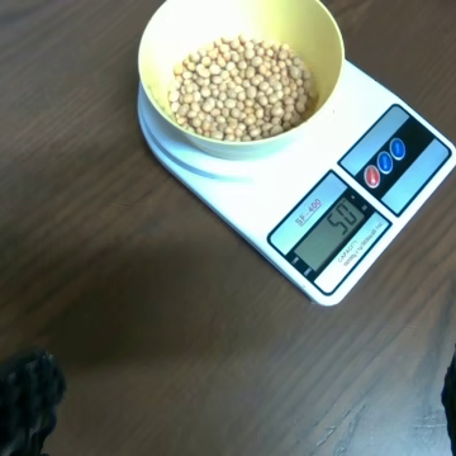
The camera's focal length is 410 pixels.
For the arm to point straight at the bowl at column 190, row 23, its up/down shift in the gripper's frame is 7.5 centimeters up.
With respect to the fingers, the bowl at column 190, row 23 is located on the left.
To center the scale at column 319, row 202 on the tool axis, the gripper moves 4.2 centimeters right and 3.2 centimeters down.
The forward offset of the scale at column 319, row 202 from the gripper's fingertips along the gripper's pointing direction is 18.1 centimeters.
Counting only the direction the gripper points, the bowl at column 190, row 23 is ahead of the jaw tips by 22.5 centimeters.
